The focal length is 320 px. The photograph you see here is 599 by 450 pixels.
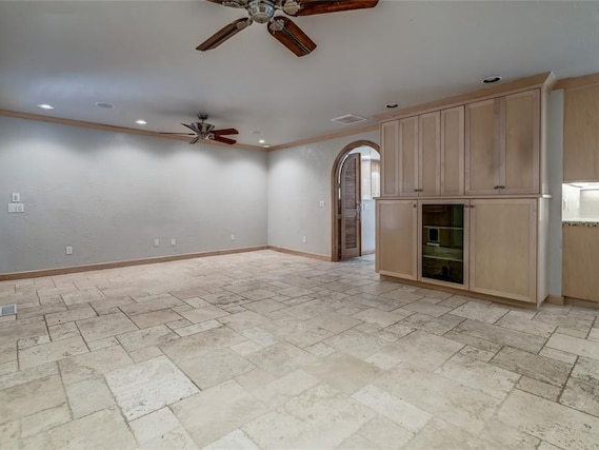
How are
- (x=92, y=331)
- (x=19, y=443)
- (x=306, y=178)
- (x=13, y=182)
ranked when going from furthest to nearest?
(x=306, y=178), (x=13, y=182), (x=92, y=331), (x=19, y=443)

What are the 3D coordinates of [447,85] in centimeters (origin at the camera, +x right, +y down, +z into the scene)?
(164, -153, 359)

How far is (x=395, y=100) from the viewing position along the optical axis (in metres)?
4.12

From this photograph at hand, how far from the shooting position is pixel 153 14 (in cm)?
231

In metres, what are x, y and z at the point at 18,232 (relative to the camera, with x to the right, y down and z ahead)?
(-4.24, 0.11, 4.90)

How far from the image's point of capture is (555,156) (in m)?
3.56

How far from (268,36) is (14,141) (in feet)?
15.0

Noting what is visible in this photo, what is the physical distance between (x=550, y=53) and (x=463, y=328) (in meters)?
2.52

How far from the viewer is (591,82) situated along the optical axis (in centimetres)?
332

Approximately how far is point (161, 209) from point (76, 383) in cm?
461

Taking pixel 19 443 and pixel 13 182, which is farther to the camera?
pixel 13 182

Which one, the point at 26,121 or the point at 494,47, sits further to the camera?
the point at 26,121

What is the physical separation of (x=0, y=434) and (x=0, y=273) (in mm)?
4352

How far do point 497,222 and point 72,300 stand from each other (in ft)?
16.3

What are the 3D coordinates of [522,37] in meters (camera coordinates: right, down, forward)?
(1.77, -1.48, 2.57)

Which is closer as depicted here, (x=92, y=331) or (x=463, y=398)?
(x=463, y=398)

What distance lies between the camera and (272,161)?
25.5ft

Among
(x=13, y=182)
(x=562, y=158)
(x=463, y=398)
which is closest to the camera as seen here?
(x=463, y=398)

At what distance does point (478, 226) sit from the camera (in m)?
3.77

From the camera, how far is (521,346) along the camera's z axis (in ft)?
8.42

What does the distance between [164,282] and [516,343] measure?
166 inches

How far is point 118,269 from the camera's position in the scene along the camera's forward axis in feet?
18.6

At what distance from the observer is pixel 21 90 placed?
151 inches
